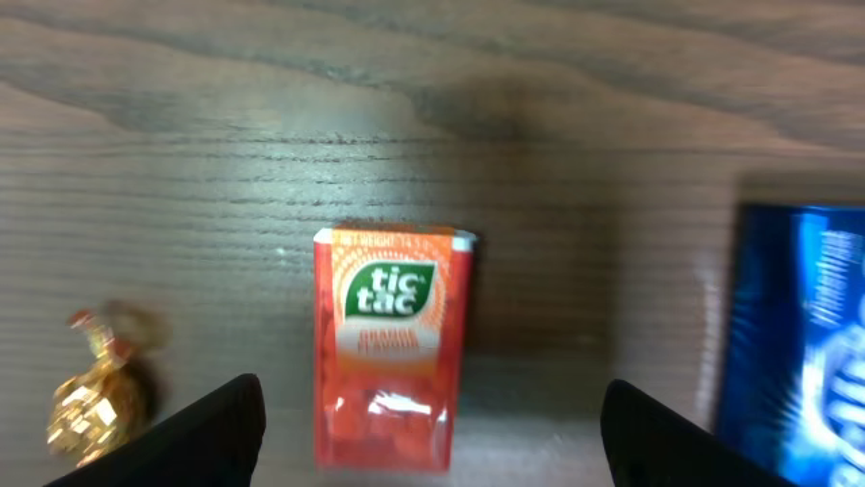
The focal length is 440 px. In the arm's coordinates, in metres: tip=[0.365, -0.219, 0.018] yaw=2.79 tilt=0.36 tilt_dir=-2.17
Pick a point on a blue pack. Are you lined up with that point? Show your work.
Blue pack: pixel (791, 407)
Spot straight below the gripper: (422, 383)
Offset right in the picture ≈ 0.084 m
Offset up in the picture ≈ -0.001 m
Picture right, in the arm's axes = (cos(yaw), sin(yaw)) = (cos(2.79), sin(2.79)) = (-0.939, 0.344)
Picture up, in the arm's axes = (-sin(yaw), cos(yaw)) = (-0.344, -0.939)
Move = offset right · picture right + offset up · picture up = 0.084 · (-0.939, 0.344) + (-0.001) · (-0.344, -0.939) = (-0.079, 0.030) m
Goal = tip + move = (0.365, -0.219) + (-0.079, 0.030) = (0.286, -0.189) m
Distance to move = √((-0.079)² + 0.030²) = 0.085 m
Lined up (within 0.02 m)? 0.085 ≥ 0.02, so no
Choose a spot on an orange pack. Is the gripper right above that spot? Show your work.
Orange pack: pixel (392, 268)
Spot straight below the gripper: (422, 383)
Offset right in the picture ≈ -0.008 m
Offset up in the picture ≈ 0.029 m
Picture right, in the arm's axes = (cos(yaw), sin(yaw)) = (cos(2.79), sin(2.79)) = (-0.939, 0.344)
Picture up, in the arm's axes = (-sin(yaw), cos(yaw)) = (-0.344, -0.939)
Move = offset right · picture right + offset up · picture up = -0.008 · (-0.939, 0.344) + 0.029 · (-0.344, -0.939) = (-0.002, -0.030) m
Goal = tip + move = (0.365, -0.219) + (-0.002, -0.030) = (0.363, -0.249) m
Distance to move = √((-0.002)² + (-0.030)²) = 0.030 m
Lined up (within 0.02 m)? 0.030 ≥ 0.02, so no
